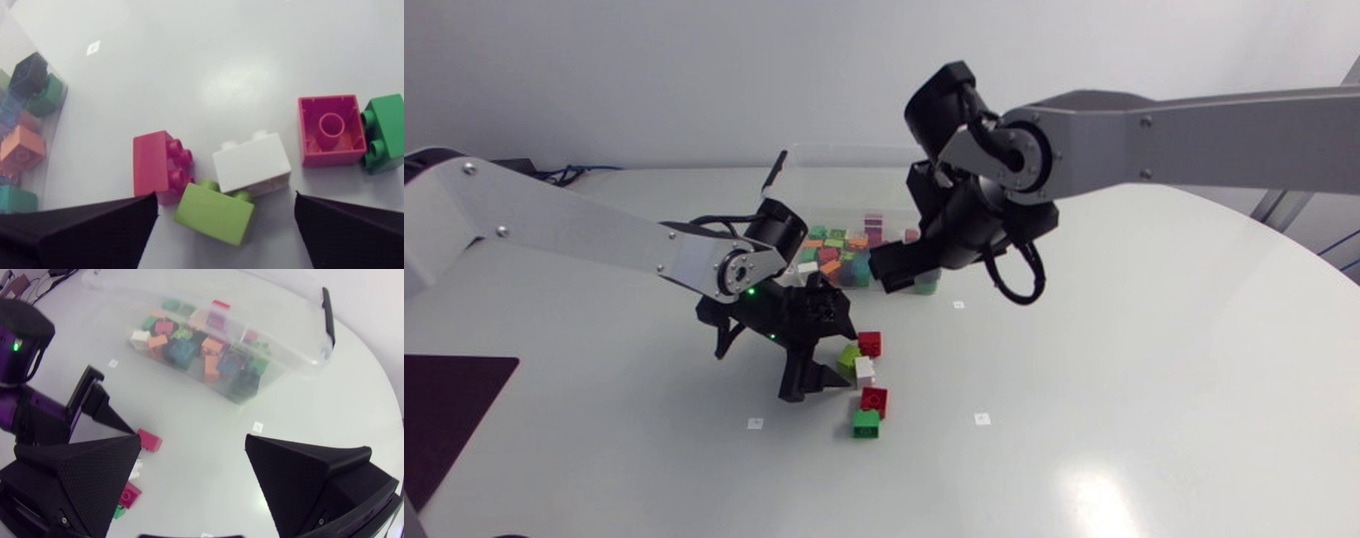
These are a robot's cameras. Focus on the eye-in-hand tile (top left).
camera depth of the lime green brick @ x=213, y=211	10.3cm
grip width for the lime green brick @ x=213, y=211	2.0cm
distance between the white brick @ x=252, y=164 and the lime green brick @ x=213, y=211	2.6cm
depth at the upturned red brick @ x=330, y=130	12.4cm
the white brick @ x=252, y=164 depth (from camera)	10.8cm
